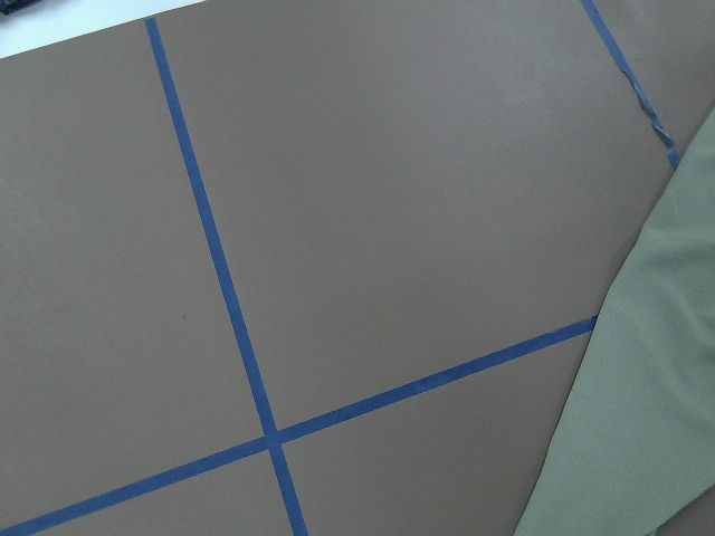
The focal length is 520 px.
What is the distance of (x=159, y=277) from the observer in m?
0.42

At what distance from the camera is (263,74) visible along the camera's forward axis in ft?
1.54

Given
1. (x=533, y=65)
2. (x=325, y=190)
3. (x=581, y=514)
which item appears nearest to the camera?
(x=581, y=514)

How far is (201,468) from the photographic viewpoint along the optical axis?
386 mm

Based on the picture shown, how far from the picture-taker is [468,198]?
0.44 metres

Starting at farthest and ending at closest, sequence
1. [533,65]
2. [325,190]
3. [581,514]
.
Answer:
1. [533,65]
2. [325,190]
3. [581,514]

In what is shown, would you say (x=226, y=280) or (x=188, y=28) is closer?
(x=226, y=280)

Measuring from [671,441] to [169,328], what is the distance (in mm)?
396

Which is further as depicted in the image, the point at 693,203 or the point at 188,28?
the point at 188,28

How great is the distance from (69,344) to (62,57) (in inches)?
10.36

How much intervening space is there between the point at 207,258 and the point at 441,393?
217 millimetres

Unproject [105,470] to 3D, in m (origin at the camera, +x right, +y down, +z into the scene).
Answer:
(-0.187, 0.148, 0.384)

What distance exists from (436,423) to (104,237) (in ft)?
1.01

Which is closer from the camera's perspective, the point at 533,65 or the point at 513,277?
the point at 513,277

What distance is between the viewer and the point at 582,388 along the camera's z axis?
40.3 cm

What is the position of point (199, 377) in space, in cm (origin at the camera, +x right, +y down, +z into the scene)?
(-12.3, 8.3, 40.2)

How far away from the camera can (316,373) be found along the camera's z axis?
405 millimetres

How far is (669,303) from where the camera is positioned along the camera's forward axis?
419mm

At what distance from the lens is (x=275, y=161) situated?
448mm

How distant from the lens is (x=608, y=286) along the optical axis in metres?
0.43

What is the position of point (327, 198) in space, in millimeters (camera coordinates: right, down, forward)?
(-26, -62, 440)

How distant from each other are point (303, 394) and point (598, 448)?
0.743 feet

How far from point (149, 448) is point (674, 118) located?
522 millimetres
